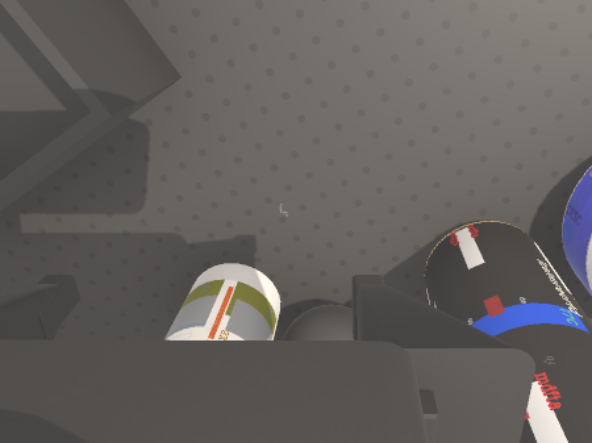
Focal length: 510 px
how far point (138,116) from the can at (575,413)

about 18.9 centimetres

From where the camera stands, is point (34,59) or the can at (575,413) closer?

the can at (575,413)

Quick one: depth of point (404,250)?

about 23.3 centimetres

